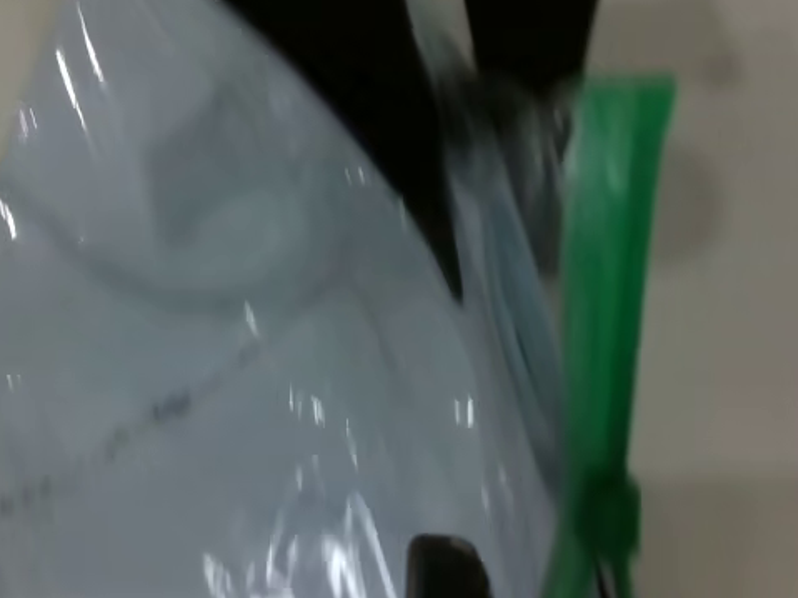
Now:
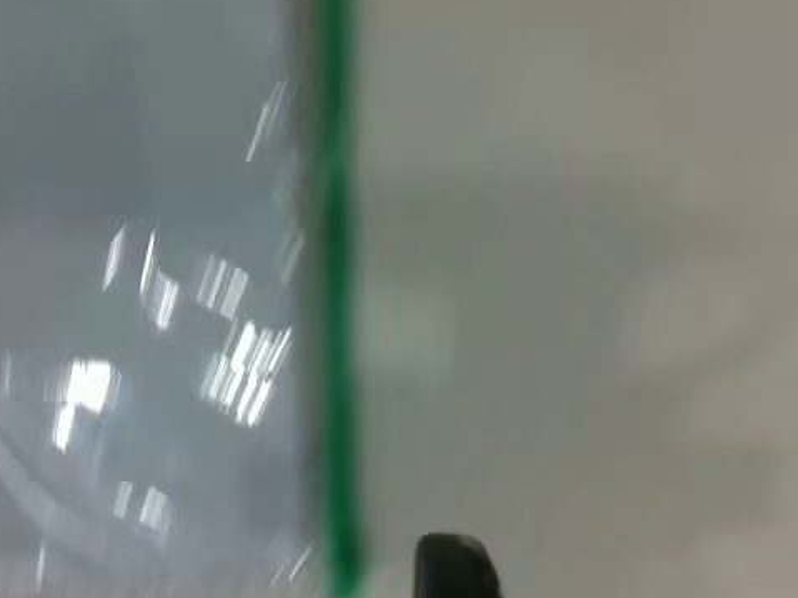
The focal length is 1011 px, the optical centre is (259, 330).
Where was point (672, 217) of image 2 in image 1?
out of view
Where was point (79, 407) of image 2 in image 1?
out of view
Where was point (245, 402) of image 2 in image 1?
out of view
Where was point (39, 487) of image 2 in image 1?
out of view
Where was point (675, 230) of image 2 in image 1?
out of view
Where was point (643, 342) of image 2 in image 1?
out of view
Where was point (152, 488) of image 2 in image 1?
out of view
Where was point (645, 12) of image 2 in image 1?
out of view
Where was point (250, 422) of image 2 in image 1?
out of view
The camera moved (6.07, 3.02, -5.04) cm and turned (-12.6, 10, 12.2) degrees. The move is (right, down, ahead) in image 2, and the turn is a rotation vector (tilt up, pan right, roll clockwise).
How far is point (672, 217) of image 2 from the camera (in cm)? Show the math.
Match in image 1: out of view, so can't triangulate
Depth: about 30.0 cm
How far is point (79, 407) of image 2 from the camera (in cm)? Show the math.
Match in image 1: out of view, so can't triangulate
Depth: about 31.2 cm
